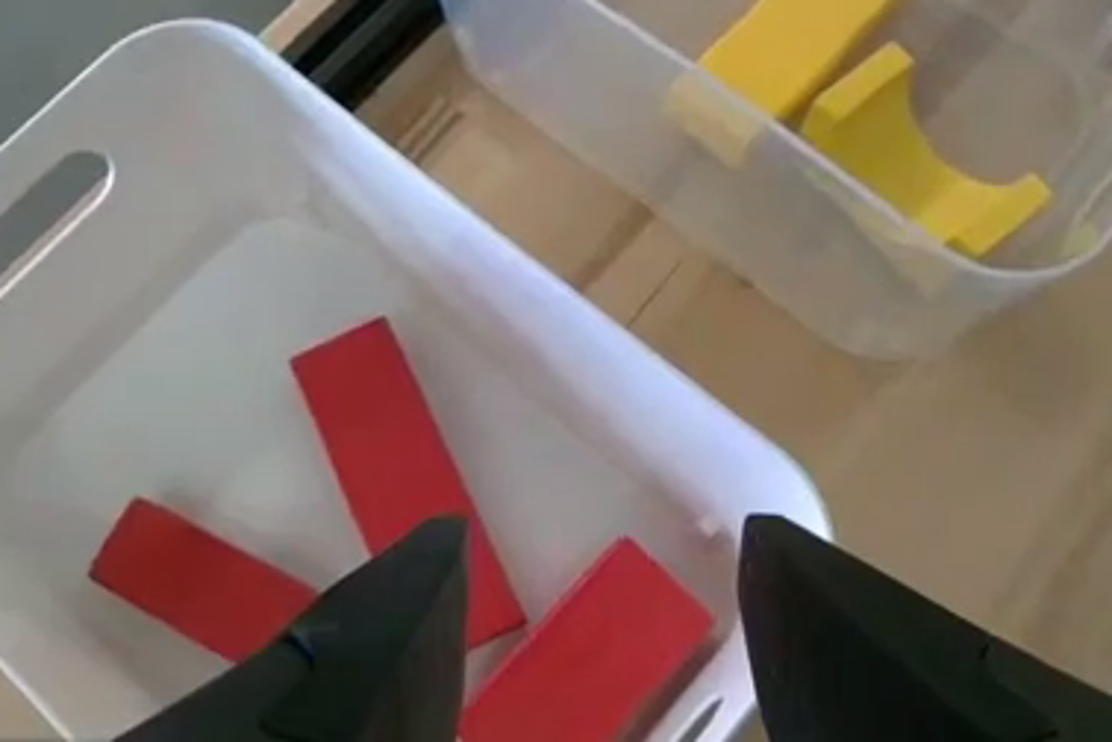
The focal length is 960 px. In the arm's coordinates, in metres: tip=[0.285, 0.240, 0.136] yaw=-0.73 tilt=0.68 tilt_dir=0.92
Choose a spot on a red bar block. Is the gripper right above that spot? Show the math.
Red bar block: at (601, 655)
Spot straight below the gripper: (611, 644)
Error right in the image ~ -0.002 m
Error up in the image ~ -0.002 m
Image right, in the arm's axes = (cos(yaw), sin(yaw)) = (cos(-0.73), sin(-0.73)) = (0.745, -0.667)
Image up, in the arm's axes = (-sin(yaw), cos(yaw)) = (0.667, 0.745)
Move = error right * image right + error up * image up = -0.002 * (0.745, -0.667) + (-0.002) * (0.667, 0.745) = (-0.003, 0.000) m
Target = tip + move = (0.285, 0.240) + (-0.003, 0.000) = (0.282, 0.240) m
Length of the move = sqrt((-0.003)**2 + 0.000**2) = 0.003 m
Lined up (within 0.02 m)? 0.003 < 0.02, so yes
